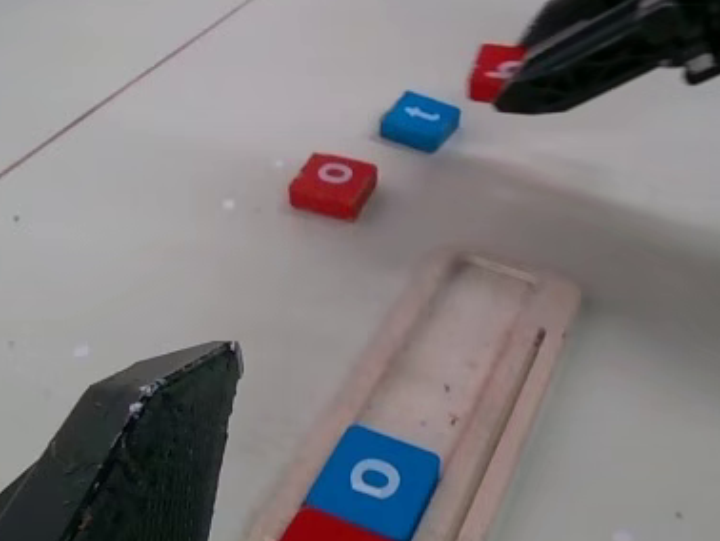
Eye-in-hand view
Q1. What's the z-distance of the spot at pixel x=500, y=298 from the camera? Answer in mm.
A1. approximately 274 millimetres

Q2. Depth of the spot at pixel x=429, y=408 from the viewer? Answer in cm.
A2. approximately 23.6 centimetres

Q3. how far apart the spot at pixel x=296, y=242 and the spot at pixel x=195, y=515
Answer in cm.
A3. approximately 21.5 centimetres

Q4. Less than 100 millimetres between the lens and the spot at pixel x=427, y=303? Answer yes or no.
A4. no

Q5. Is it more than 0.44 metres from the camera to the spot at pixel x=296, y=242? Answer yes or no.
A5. no

